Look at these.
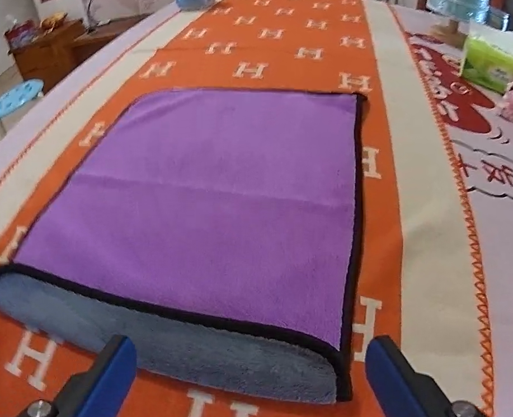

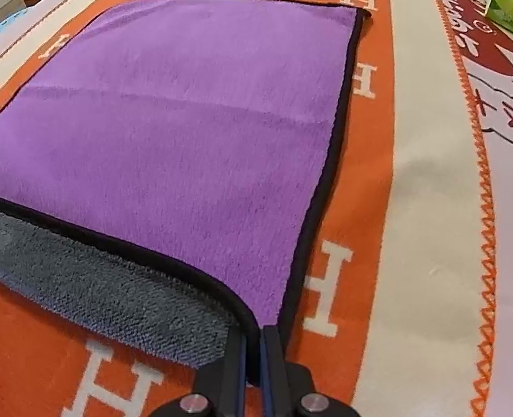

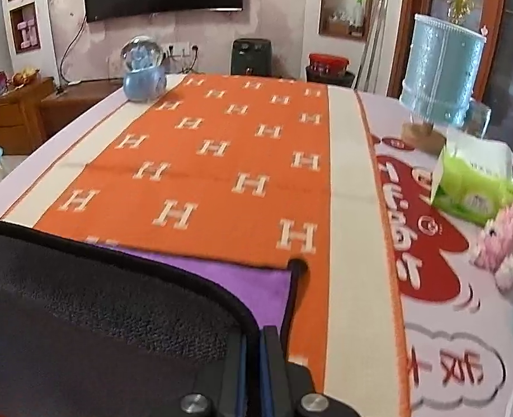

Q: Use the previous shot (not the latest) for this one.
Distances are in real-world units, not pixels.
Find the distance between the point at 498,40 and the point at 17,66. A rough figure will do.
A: 59 cm.
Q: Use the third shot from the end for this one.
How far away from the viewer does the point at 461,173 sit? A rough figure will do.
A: 31 cm.
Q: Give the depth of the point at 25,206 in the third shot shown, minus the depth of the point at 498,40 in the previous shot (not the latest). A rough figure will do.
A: 9 cm.
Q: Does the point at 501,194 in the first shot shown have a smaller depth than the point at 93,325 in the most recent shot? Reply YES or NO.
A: NO.
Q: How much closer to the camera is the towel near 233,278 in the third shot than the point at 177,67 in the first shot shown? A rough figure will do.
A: 17 cm.
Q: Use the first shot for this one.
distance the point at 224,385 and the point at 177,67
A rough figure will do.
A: 47 cm.
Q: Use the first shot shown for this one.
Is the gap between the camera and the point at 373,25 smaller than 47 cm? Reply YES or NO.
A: NO.
